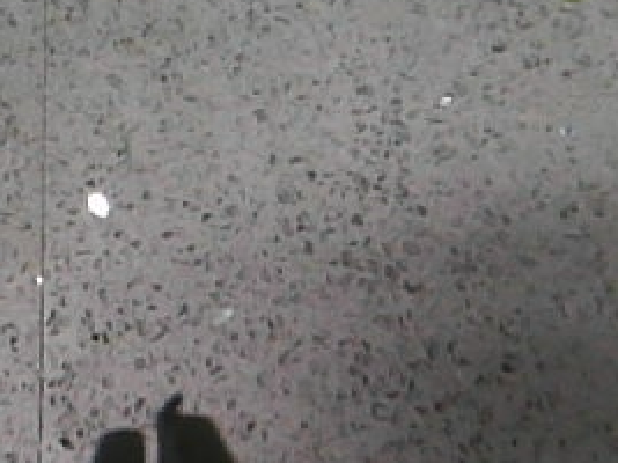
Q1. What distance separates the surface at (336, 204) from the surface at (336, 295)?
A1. ~2 centimeters

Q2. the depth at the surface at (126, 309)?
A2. ~25 centimeters

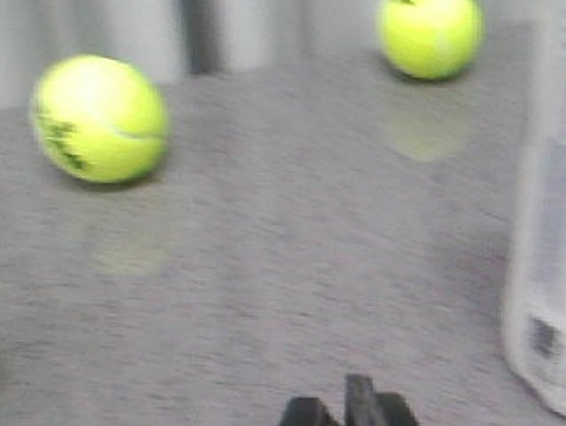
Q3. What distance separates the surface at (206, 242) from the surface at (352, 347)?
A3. ~11 centimeters

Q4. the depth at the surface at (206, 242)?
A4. ~45 centimeters

